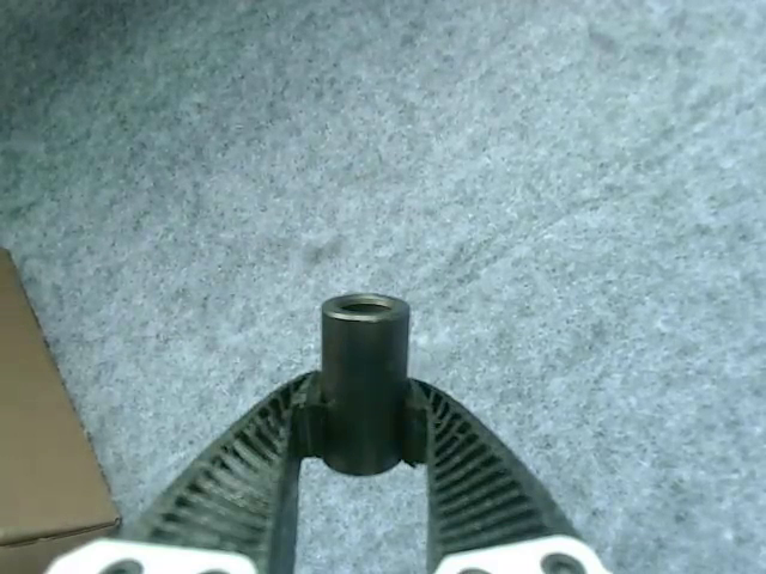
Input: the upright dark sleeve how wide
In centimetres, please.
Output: 1.8 cm
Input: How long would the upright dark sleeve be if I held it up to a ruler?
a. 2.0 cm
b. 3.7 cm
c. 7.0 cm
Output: b
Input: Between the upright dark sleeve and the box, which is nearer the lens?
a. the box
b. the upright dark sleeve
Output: b
